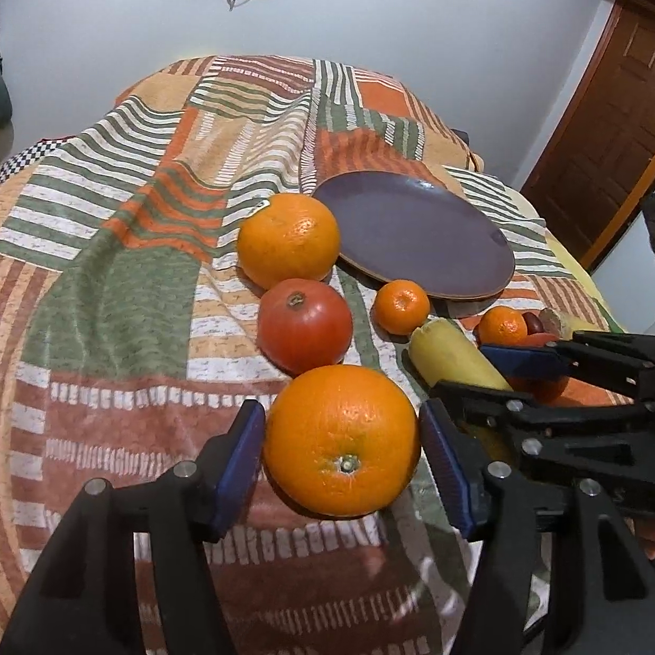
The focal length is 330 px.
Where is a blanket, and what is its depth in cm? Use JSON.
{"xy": [97, 345], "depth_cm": 13.9}
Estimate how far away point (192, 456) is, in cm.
12.5
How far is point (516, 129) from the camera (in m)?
1.630
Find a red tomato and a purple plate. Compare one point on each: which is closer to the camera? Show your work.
Red tomato: pixel (303, 319), depth: about 15.1 cm
Purple plate: pixel (402, 228), depth: about 28.5 cm
Compare the depths: 15.1 < 28.5
Closer to the camera: red tomato
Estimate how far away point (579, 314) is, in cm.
29.7
